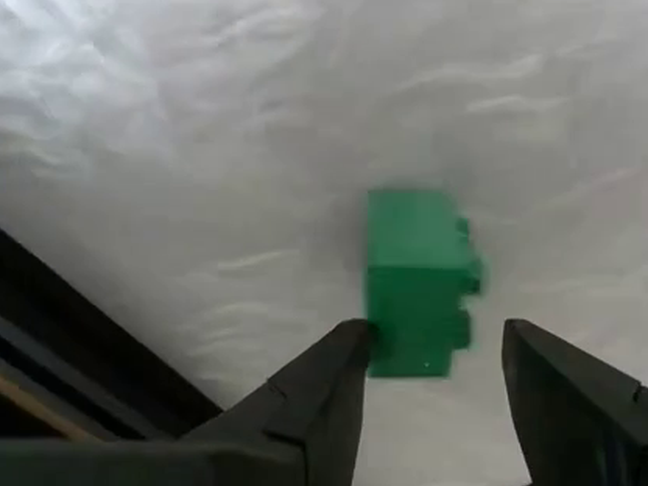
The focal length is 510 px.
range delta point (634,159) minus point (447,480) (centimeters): -8
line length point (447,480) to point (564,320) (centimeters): 9
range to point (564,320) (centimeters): 15
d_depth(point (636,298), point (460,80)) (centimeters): 3
